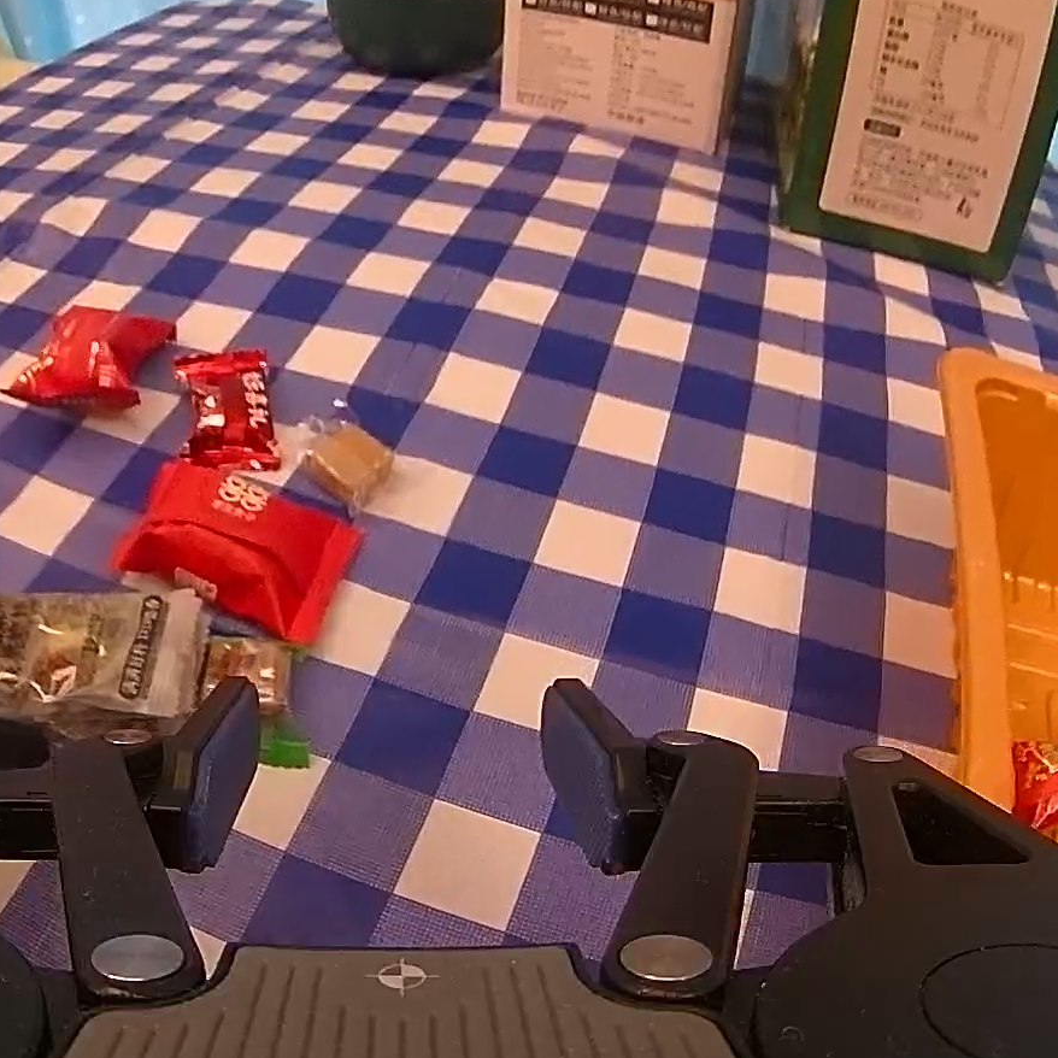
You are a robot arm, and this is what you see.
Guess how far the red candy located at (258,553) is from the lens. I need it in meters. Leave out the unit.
0.245
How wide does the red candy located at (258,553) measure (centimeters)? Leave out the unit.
3.7
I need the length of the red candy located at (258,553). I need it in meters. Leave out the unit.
0.058
